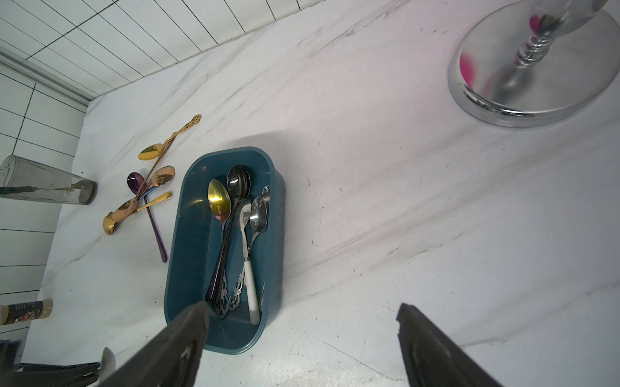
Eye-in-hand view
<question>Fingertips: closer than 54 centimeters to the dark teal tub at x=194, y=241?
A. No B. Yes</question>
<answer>B. Yes</answer>
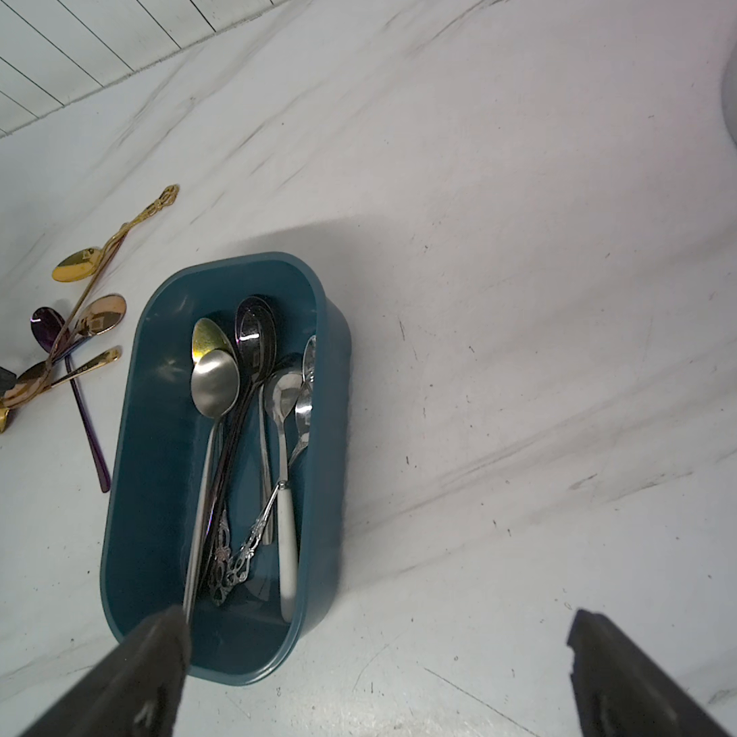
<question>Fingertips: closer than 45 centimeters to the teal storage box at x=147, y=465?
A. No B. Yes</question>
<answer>B. Yes</answer>
